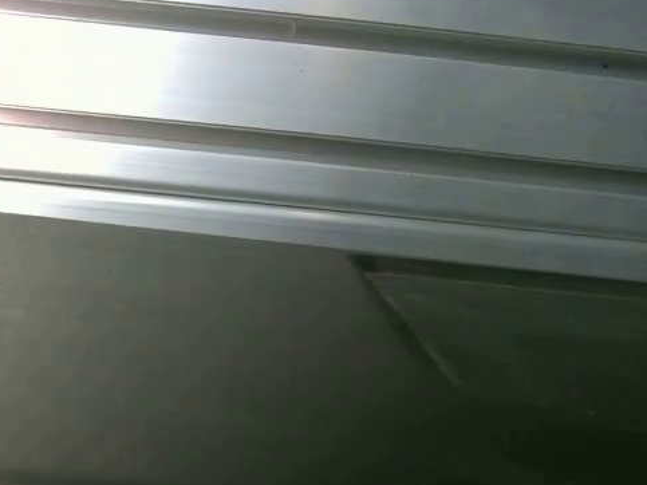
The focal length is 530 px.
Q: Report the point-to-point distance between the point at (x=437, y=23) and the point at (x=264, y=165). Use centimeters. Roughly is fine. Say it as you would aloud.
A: eight centimetres
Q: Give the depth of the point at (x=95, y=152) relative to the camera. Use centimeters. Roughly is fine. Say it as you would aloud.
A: twenty centimetres
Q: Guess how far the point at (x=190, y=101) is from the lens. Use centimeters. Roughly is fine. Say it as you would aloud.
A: nineteen centimetres
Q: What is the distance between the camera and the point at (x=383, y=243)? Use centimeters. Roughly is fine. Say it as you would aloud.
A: twenty-one centimetres
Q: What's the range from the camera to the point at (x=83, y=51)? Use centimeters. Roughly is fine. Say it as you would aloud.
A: nineteen centimetres
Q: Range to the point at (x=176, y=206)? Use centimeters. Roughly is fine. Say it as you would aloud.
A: twenty centimetres
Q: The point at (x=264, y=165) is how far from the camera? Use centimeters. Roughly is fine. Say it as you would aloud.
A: twenty centimetres
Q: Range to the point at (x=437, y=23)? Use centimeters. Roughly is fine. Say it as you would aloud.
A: eighteen centimetres
